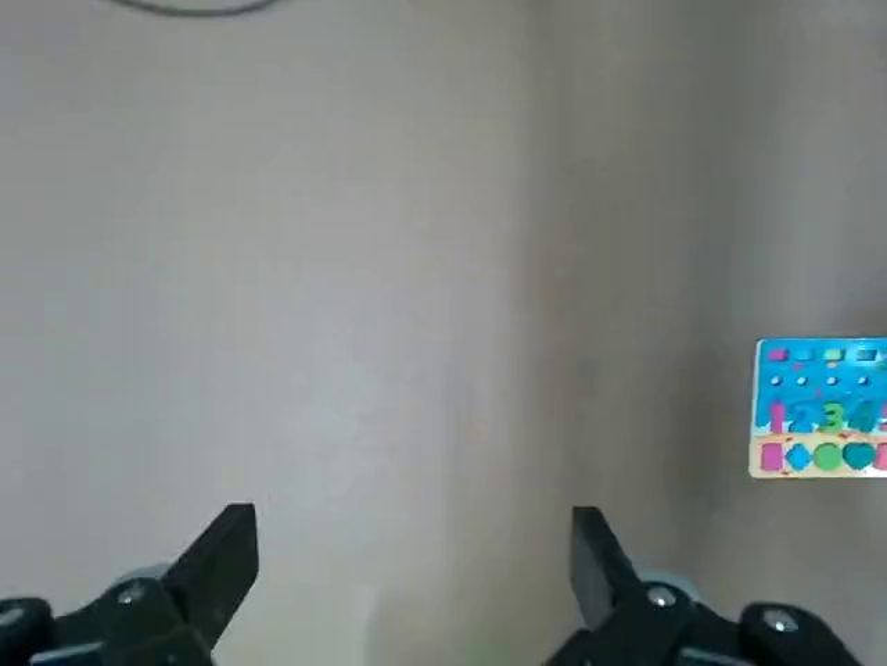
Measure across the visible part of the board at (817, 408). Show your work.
True size ≈ 17.7 cm
Edges: (817, 339), (817, 477)
Apparent size = 477 - 339 = 138 px
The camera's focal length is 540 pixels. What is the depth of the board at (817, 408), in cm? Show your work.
Distance from the camera = focal length × true size / apparent size = 540 × 17.7 / 138 = 69.3 cm
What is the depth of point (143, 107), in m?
0.629
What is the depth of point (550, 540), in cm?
68.9
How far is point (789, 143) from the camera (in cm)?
63.3
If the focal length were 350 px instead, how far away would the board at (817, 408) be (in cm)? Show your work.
Distance from the camera = focal length × true size / apparent size = 350 × 17.7 / 138 = 44.9 cm
